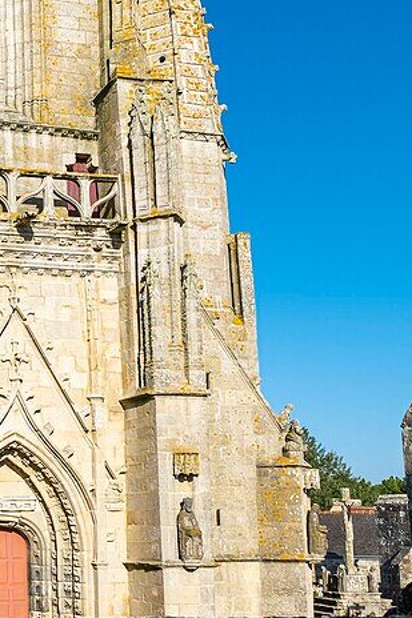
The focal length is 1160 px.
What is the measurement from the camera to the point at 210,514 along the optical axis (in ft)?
57.1

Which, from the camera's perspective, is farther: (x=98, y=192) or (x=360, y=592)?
(x=360, y=592)

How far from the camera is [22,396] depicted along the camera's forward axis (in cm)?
1788

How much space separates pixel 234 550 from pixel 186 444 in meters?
2.25

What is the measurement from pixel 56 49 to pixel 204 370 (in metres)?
6.85

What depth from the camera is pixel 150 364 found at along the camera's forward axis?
57.9ft

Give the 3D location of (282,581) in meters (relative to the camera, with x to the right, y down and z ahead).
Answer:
(1.18, 4.30, 18.65)

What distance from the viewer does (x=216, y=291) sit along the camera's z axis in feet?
65.2

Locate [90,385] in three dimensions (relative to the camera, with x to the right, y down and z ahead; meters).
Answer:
(-1.85, 1.22, 18.44)

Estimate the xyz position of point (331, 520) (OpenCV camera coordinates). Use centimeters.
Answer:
(562, 956, 5366)

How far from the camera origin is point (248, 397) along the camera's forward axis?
62.5ft

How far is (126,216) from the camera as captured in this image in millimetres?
18667

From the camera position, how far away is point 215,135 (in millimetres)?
20533

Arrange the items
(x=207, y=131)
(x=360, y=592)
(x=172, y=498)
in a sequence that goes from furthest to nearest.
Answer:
(x=360, y=592)
(x=207, y=131)
(x=172, y=498)

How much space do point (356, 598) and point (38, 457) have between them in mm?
19318

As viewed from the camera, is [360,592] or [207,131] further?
[360,592]

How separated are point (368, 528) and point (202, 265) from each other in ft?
118

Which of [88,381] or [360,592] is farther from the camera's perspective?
[360,592]

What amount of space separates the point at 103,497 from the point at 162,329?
2809mm

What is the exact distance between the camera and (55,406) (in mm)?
18117

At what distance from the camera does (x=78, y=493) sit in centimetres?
1801

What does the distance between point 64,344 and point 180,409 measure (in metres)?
2.26

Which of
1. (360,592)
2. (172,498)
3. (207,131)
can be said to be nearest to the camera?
(172,498)
